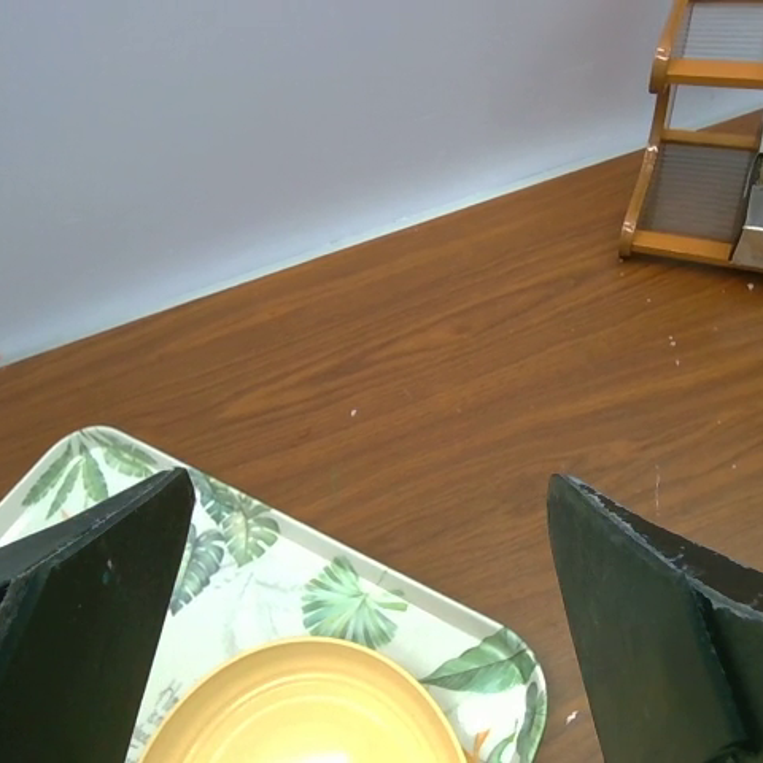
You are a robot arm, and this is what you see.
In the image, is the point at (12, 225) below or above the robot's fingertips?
above
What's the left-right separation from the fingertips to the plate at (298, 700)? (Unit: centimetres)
5.5 cm left
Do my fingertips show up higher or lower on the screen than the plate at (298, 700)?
higher
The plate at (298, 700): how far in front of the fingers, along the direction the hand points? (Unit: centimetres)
2.7 cm
